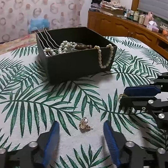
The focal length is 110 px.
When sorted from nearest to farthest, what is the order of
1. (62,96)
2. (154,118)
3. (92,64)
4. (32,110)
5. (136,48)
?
(154,118)
(32,110)
(62,96)
(92,64)
(136,48)

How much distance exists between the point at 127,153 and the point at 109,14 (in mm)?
1891

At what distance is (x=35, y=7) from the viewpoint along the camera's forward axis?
1.445m

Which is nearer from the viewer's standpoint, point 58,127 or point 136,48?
point 58,127

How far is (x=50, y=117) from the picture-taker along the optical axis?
0.140 metres

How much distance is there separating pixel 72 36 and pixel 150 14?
1.521 m

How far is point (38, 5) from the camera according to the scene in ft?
4.744

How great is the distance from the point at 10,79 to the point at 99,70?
7.04 inches

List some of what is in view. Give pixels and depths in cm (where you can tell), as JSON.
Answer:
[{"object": "black open box", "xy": [76, 66], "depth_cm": 17.8}, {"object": "ring", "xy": [121, 95]}]

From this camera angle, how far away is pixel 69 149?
0.112 metres

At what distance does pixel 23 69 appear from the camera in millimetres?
211

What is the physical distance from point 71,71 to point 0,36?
207.1 centimetres

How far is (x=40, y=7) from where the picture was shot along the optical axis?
4.884ft

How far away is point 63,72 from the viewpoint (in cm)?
17.3

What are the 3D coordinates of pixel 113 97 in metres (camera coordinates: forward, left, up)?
(0.175, -0.048, -0.022)

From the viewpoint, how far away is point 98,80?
0.662ft

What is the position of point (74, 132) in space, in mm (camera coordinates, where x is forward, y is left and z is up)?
(129, 12, -60)

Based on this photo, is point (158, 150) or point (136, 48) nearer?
point (158, 150)
